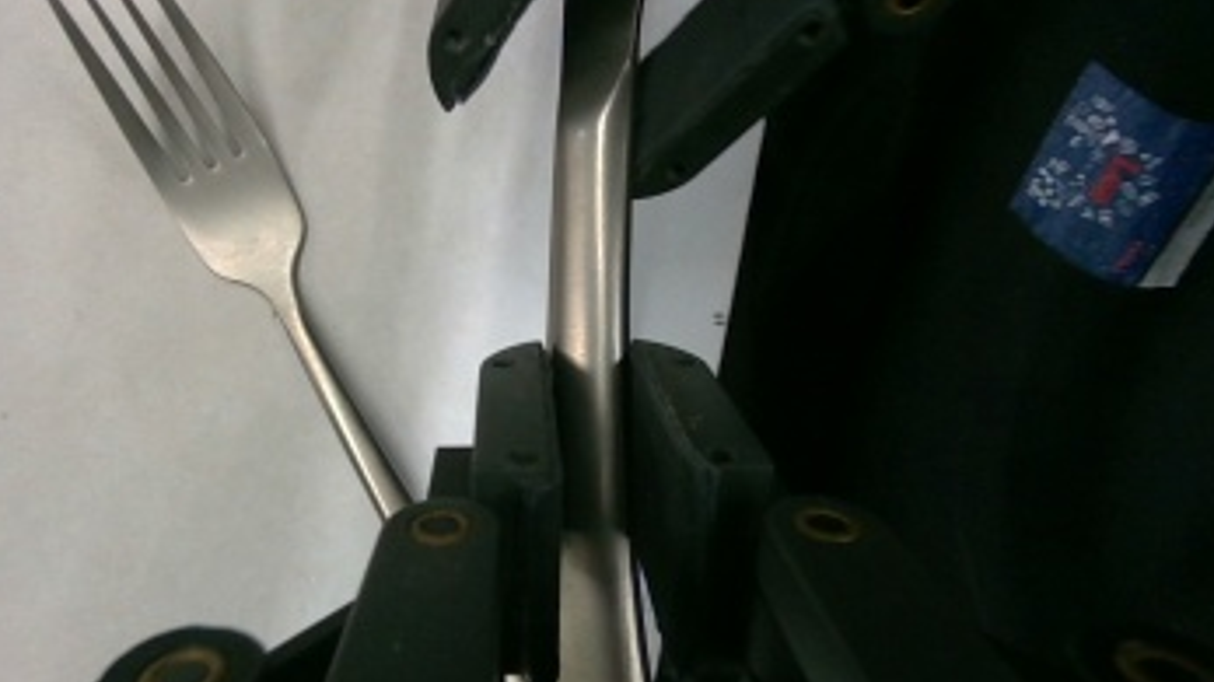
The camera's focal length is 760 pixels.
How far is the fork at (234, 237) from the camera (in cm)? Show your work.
Actual size: about 2.2 cm
Opposite edges: (201, 257), (294, 201)
Size in pixels = sqrt((294 - 201)^2 + (257 - 201)^2) = 109 px
Depth = focal length * actual size / size in pixels = 760 * 2.2 / 109 = 15.3 cm
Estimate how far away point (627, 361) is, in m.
0.09
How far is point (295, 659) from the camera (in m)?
0.06
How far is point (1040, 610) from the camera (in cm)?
19.0
